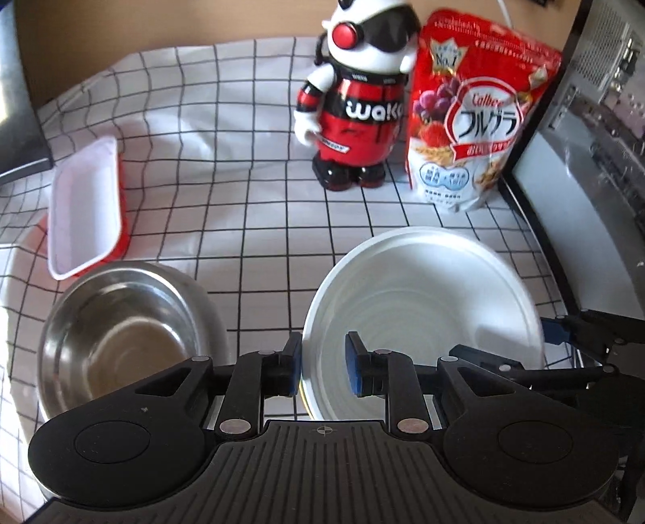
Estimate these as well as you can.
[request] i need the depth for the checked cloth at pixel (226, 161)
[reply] 347 millimeters
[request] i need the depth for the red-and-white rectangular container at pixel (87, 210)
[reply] 292 millimeters
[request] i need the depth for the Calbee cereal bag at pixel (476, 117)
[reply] 270 millimeters
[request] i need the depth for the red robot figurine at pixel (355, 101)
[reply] 259 millimeters
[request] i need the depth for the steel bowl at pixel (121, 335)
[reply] 232 millimeters
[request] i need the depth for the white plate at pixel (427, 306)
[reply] 166 millimeters
